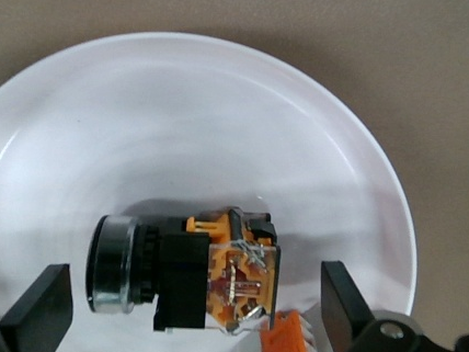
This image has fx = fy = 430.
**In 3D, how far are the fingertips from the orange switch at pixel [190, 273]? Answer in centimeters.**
Distance is 1.4 centimeters.

